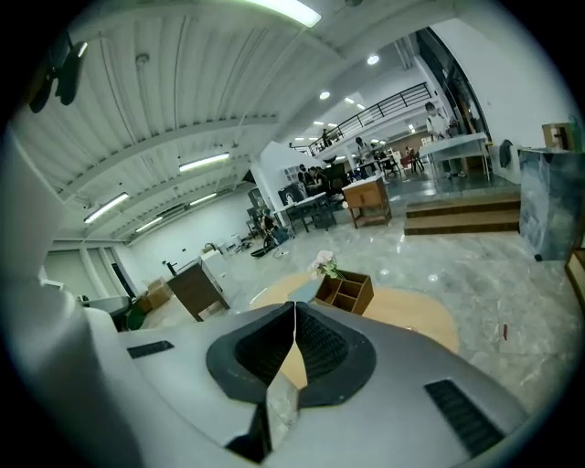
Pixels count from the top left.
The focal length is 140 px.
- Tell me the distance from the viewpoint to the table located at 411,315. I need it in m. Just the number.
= 0.3
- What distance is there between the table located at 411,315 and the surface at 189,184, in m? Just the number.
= 5.5
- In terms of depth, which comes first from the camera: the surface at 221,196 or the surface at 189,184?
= surface at 189,184
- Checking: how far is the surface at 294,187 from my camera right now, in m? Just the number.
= 4.2
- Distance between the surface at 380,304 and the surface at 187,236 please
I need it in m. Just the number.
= 6.0
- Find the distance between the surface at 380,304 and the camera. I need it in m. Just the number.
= 0.5
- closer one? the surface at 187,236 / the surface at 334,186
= surface at 334,186
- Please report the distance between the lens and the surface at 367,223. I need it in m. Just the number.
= 2.4
